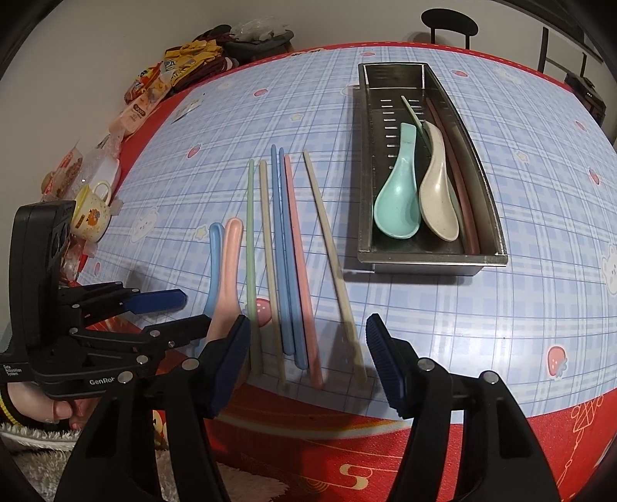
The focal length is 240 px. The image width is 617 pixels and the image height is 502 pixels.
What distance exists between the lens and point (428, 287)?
15.3cm

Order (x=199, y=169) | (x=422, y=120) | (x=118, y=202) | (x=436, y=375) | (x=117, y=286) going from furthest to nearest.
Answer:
(x=118, y=202) > (x=199, y=169) > (x=422, y=120) > (x=117, y=286) > (x=436, y=375)

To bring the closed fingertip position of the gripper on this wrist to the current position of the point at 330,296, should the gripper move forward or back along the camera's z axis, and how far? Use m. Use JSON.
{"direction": "forward", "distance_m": 0.044}

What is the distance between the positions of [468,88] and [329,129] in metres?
0.239

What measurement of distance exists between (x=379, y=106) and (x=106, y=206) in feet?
1.644

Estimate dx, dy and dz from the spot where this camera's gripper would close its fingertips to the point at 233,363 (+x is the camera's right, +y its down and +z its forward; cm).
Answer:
(-3.0, 0.6, -4.4)

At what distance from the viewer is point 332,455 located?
124 millimetres

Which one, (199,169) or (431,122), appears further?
(199,169)

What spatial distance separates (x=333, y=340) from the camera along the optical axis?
0.523 ft

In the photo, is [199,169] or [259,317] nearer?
[259,317]

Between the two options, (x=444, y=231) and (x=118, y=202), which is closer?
(x=444, y=231)

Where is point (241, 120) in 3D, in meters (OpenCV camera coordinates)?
(-0.103, -0.212, 0.317)

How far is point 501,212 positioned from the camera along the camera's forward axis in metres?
0.153

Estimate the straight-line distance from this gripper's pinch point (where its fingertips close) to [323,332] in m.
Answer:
0.040

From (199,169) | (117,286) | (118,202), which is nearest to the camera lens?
(117,286)

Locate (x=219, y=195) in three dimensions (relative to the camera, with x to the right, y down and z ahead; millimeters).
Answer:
(-100, -71, 255)

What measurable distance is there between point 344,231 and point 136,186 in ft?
1.339

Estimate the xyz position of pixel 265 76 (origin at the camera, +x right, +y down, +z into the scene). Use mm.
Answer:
(-86, -371, 380)

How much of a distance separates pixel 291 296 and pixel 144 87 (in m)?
0.869

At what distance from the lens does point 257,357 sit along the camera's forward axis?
0.556ft

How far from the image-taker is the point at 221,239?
0.225 meters

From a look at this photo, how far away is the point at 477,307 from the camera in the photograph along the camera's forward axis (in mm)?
135

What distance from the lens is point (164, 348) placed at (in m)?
0.124

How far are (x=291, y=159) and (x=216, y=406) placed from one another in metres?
0.238

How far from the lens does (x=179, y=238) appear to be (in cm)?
24.8

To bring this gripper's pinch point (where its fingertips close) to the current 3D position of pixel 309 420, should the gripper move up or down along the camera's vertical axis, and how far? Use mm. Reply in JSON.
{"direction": "down", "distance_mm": 80}

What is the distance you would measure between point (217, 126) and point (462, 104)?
0.376 meters
